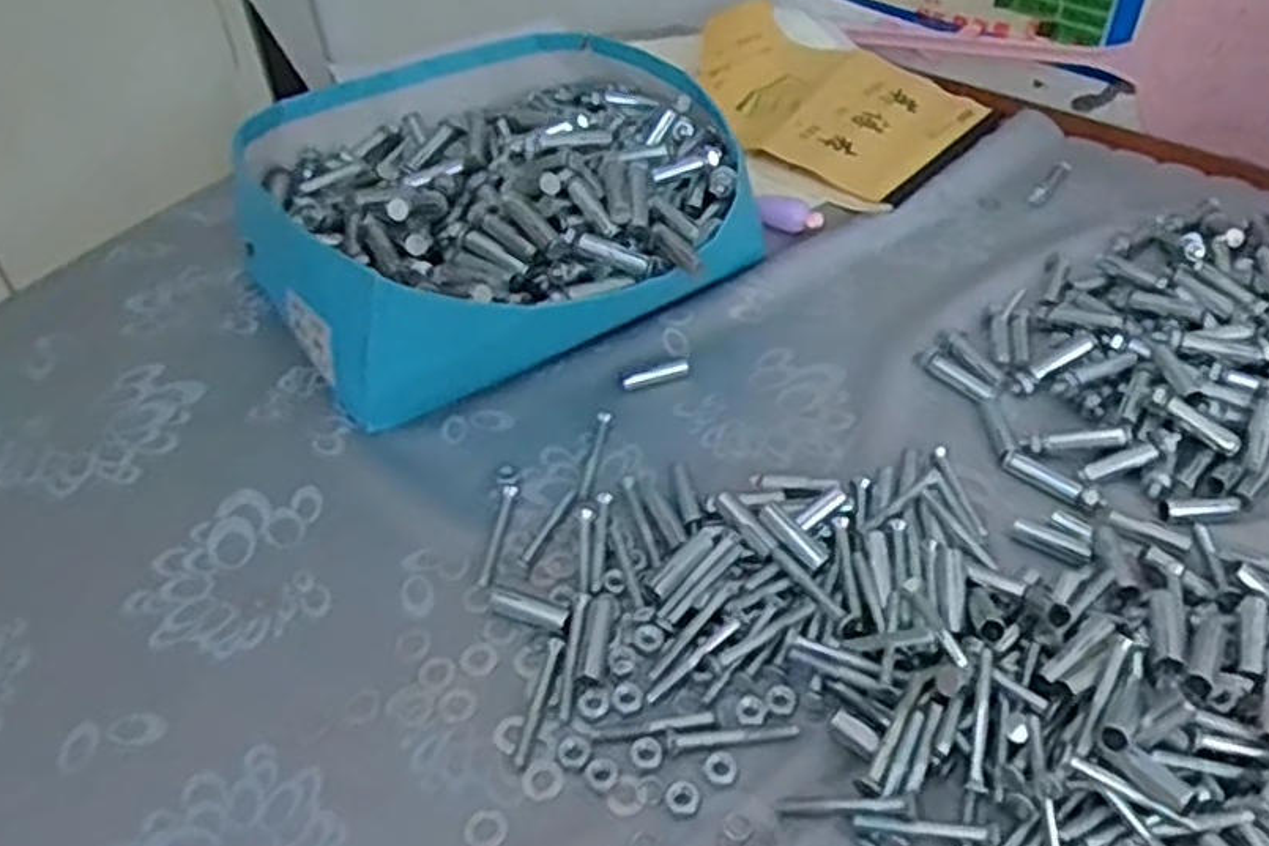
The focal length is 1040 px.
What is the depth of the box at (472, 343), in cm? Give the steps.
Edge pixels: (264, 295), (711, 99)
True span ≈ 30.6 cm
Span in the image = √((711 − 264)² + (295 − 99)²) = 488 px
Distance from the camera = focal length × true span ÷ span in the image = 1040 × 30.6 ÷ 488 = 65.2 cm
